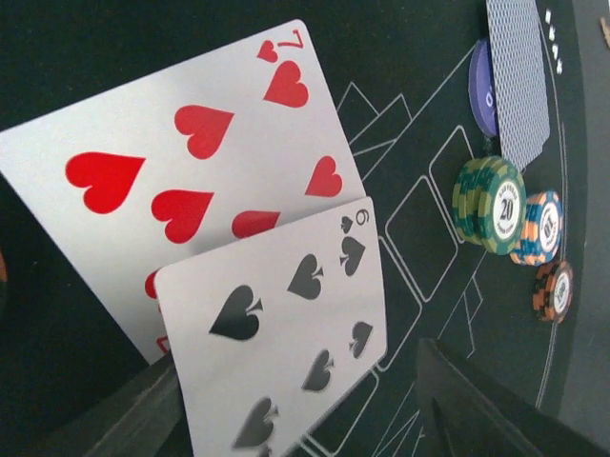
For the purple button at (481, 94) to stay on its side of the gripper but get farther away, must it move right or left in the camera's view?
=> right
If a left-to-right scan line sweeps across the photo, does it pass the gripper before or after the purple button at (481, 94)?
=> before
